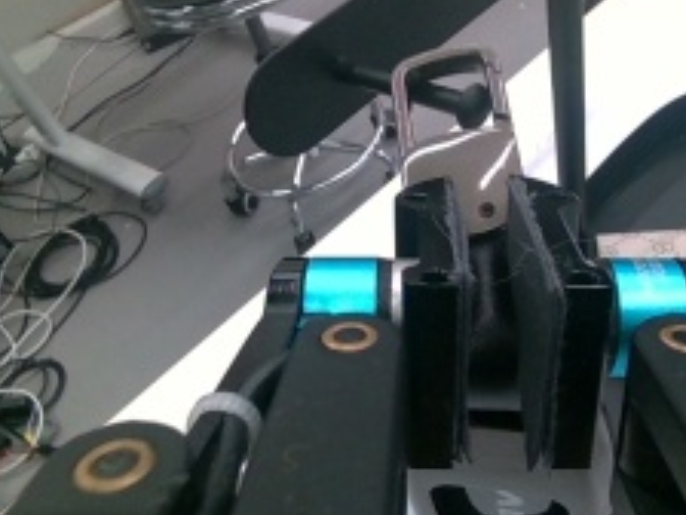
more distant: the point at x=114, y=357 or the point at x=656, y=164: The point at x=114, y=357
deeper object, the point at x=47, y=203 vs the point at x=7, y=479: The point at x=47, y=203
distance camera to the point at x=41, y=142: 1.6 metres
true distance the point at x=656, y=164 to the point at x=114, y=357: 1.1 metres
farther one between the point at x=258, y=384 and the point at x=81, y=298: The point at x=81, y=298
